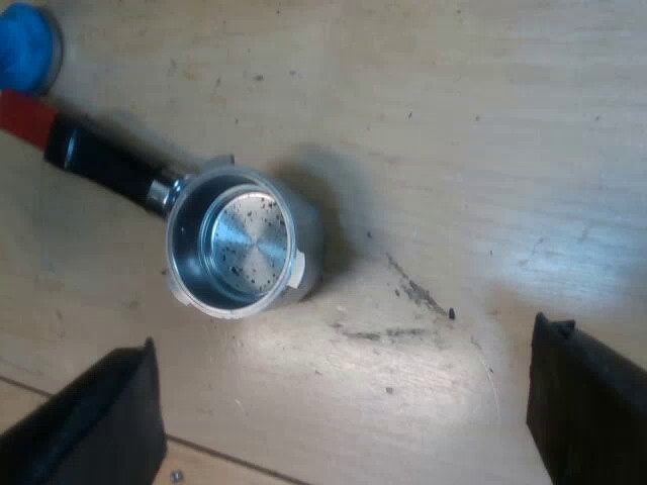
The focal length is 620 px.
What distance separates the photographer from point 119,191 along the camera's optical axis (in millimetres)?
292

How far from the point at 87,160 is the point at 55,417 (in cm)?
24.5

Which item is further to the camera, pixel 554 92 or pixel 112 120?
pixel 112 120

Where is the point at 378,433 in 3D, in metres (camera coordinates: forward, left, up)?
(0.252, -0.019, -0.074)

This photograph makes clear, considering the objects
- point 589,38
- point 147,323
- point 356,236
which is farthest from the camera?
point 147,323

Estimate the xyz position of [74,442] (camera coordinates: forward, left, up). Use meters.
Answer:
(0.073, 0.030, -0.022)

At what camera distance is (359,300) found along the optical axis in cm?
25.6

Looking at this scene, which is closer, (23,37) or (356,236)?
(356,236)

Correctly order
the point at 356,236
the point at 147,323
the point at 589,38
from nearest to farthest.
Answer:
the point at 589,38, the point at 356,236, the point at 147,323

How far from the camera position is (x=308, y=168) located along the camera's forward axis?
26.8cm

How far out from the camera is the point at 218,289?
258 mm

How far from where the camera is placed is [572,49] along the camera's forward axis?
216 mm

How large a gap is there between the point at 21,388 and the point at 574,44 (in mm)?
335

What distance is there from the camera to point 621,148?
8.24 inches

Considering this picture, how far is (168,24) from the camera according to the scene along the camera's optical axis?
30.7cm

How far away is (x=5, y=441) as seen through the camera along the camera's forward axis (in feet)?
0.238

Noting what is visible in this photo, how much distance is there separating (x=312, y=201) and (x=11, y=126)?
17.5 cm

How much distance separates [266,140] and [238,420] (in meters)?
0.129

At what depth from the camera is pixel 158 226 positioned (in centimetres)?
31.0

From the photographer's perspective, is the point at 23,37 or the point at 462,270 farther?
the point at 23,37

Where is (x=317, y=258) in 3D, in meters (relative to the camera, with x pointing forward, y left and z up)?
(0.255, 0.006, -0.002)

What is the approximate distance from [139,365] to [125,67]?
0.266 m

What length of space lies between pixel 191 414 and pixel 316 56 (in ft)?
0.581
